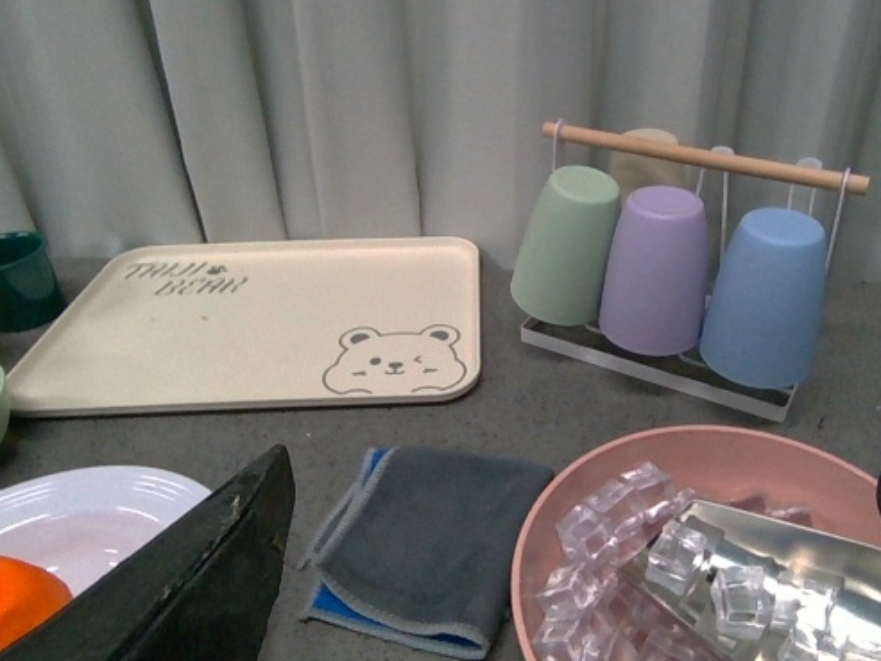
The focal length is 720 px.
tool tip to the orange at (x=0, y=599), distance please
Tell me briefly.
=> roughly 36 cm
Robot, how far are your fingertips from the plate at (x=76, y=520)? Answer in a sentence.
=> The plate at (x=76, y=520) is 44 cm away.
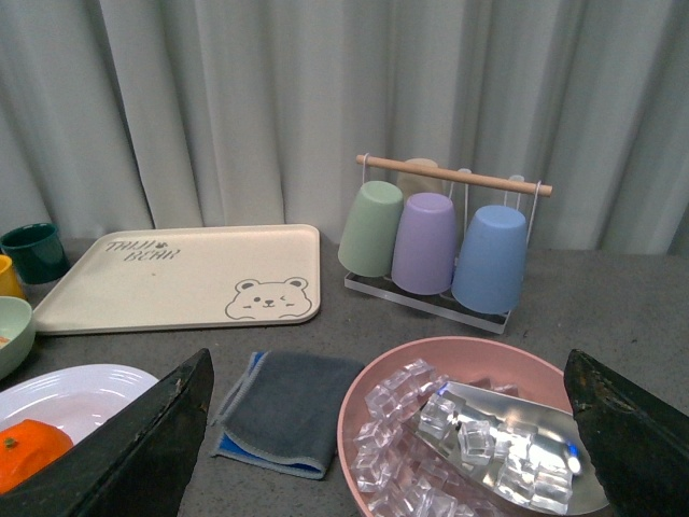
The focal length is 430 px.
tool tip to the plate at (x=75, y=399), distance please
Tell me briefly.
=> roughly 44 cm
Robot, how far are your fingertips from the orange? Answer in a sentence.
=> The orange is 37 cm away.
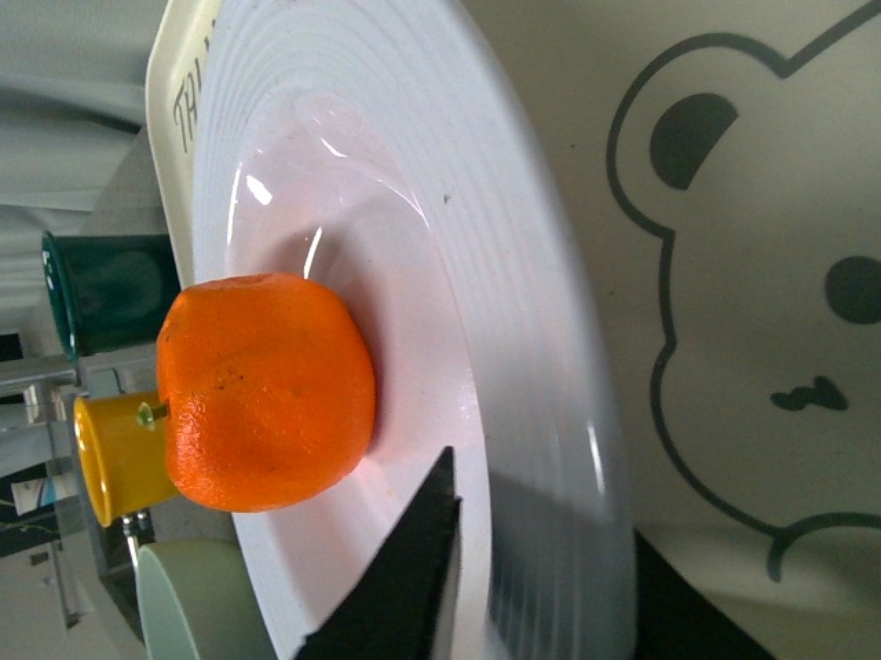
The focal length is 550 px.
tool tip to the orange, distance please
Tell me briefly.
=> roughly 7 cm
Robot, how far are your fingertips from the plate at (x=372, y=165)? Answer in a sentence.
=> The plate at (x=372, y=165) is 8 cm away.
